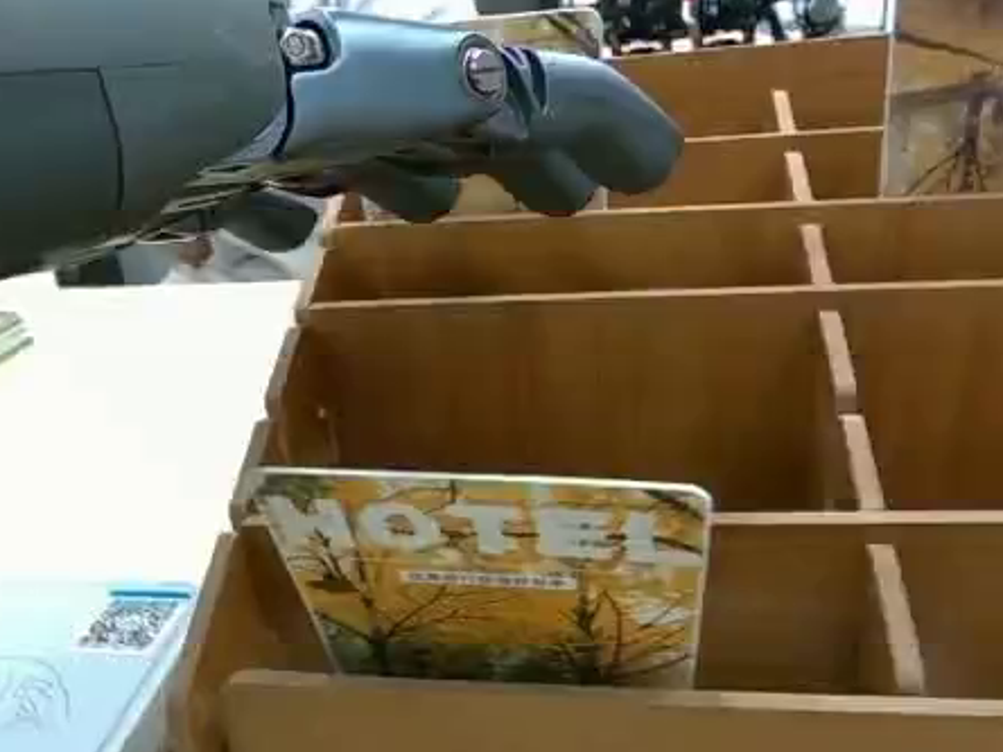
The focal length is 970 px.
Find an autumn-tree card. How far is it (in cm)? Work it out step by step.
Position in the image: (509, 579)
Opposite edges: (289, 570), (702, 585)
Span in the image = √((702 - 289)² + (585 - 570)²) = 413 px
Actual span ≈ 5.2 cm
Depth = focal length × actual span / span in the image = 970 × 5.2 / 413 = 12.2 cm
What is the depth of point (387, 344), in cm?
18.8
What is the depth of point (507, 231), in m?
0.197
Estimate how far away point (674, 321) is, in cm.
17.5
